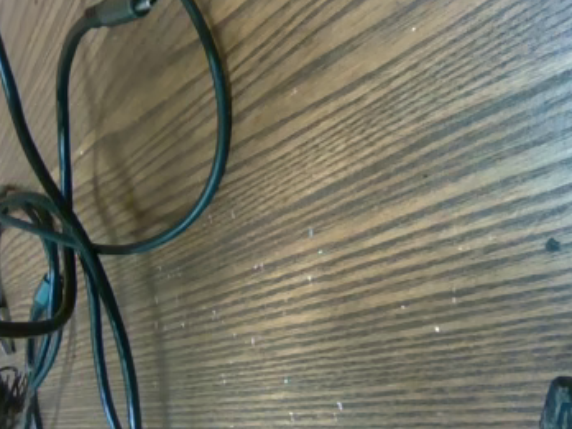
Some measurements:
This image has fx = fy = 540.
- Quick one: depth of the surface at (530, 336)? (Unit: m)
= 0.115
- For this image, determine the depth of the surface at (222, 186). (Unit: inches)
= 7.3
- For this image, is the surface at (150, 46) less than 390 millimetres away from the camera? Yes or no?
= yes
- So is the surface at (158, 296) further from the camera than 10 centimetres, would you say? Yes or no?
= yes
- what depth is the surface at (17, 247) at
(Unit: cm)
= 34.0
